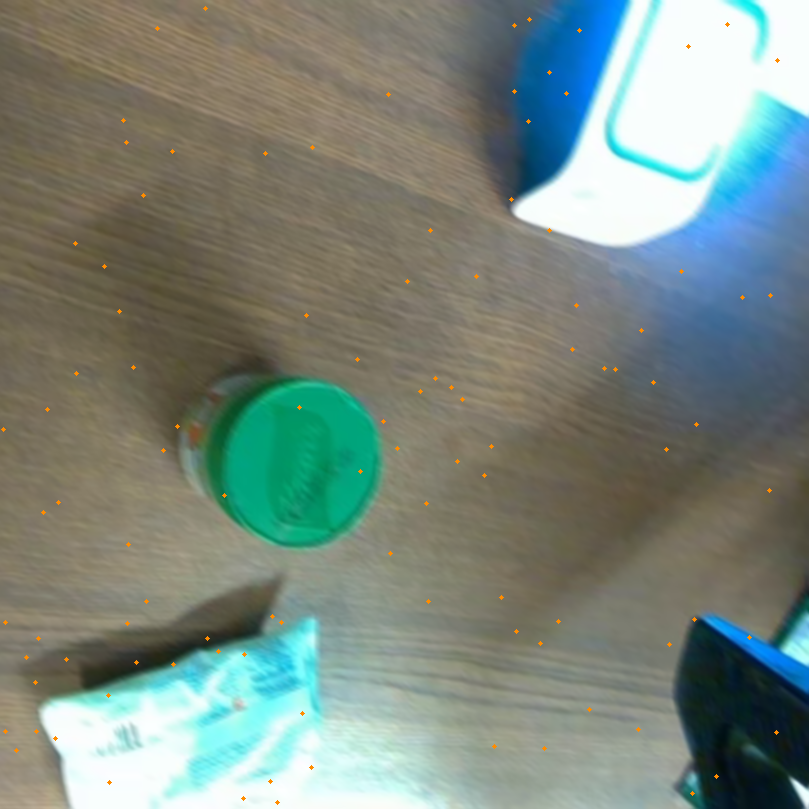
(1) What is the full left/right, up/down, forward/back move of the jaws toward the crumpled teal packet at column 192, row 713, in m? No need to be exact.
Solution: 0.06 meters to the left, then 0.20 meters down, then 0.16 meters forward
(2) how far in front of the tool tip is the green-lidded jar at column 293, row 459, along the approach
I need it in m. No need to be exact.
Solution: about 0.17 meters
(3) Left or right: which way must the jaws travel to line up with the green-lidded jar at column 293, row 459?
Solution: left
